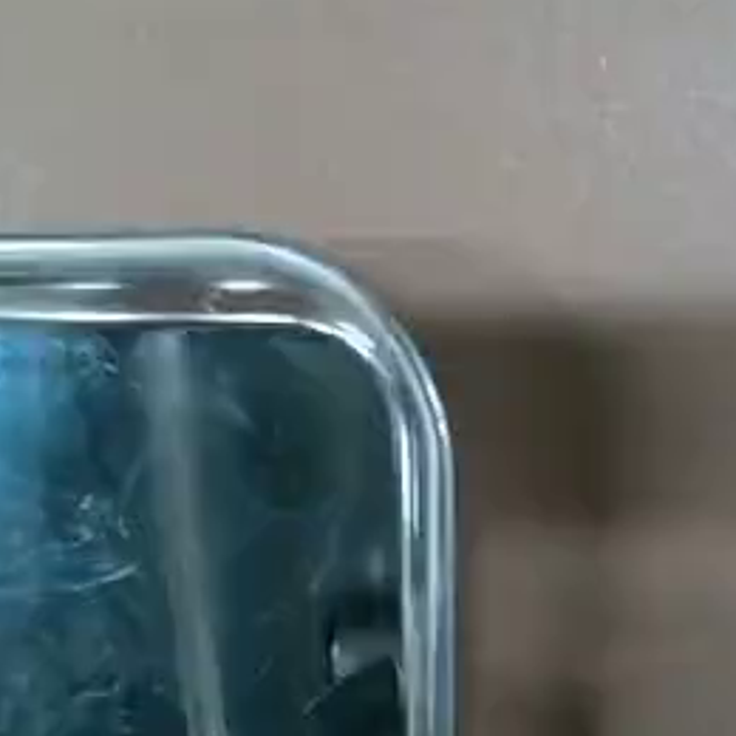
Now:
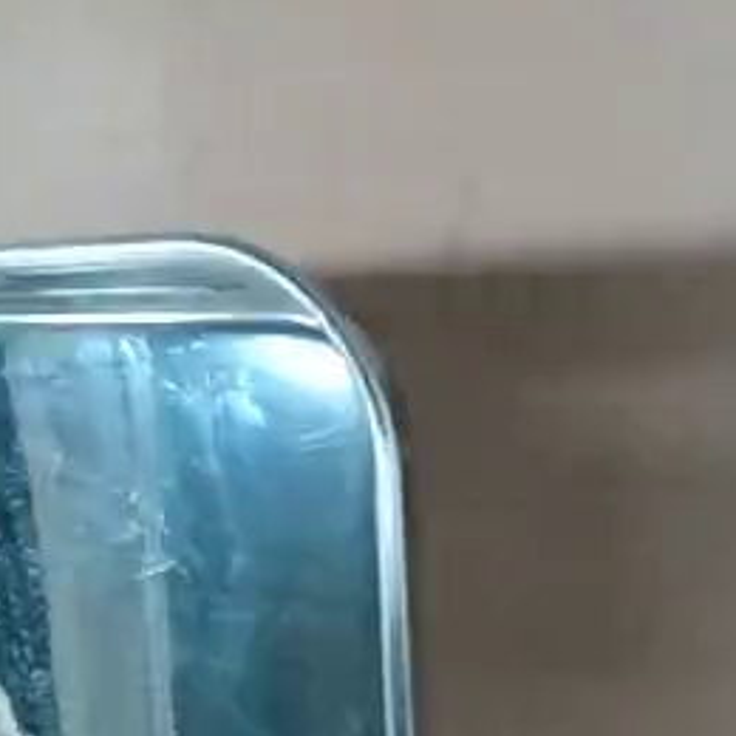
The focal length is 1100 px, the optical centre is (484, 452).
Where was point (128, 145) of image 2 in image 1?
out of view
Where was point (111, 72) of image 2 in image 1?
out of view
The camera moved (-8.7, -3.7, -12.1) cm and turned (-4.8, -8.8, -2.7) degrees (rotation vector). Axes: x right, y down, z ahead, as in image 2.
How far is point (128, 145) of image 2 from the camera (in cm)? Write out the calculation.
Match in image 1: out of view, so can't triangulate
Depth ≈ 32.2 cm
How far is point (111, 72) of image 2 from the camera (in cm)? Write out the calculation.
Match in image 1: out of view, so can't triangulate
Depth ≈ 31.8 cm
